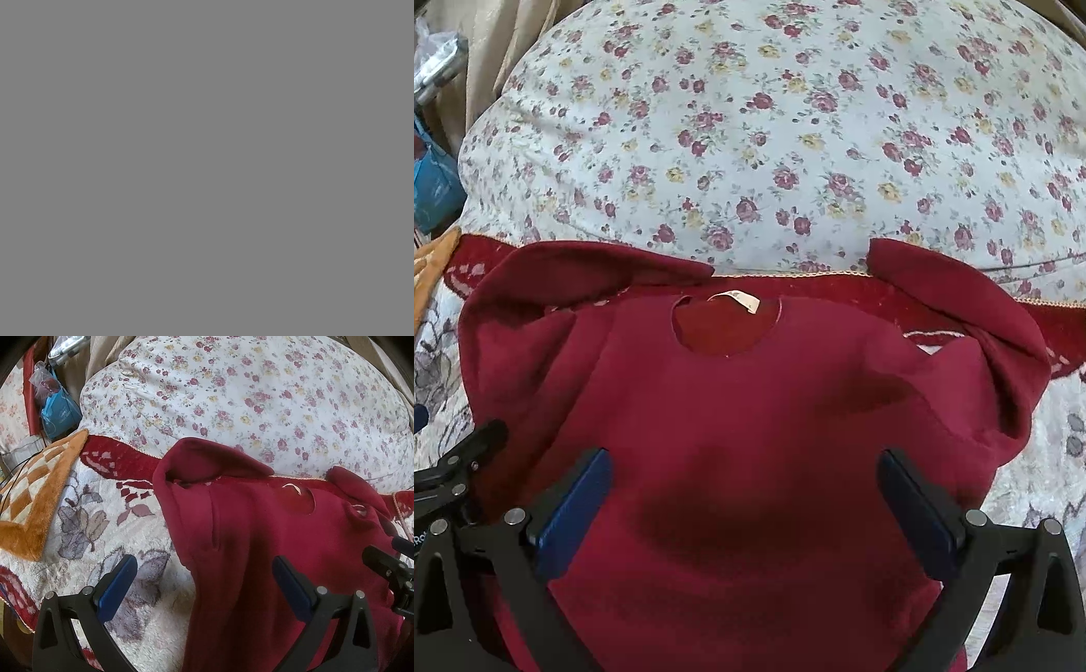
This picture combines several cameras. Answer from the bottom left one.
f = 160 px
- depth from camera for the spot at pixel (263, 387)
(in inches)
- It's 11.7 in away.
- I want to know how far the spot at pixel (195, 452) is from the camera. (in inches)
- Its depth is about 9.5 in.
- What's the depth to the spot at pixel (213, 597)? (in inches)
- Close to 5.0 in.
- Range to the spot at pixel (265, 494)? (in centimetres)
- About 24.4 cm.
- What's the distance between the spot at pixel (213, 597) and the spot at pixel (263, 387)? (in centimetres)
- It comes to 45.2 cm.
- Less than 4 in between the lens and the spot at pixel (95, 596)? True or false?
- true
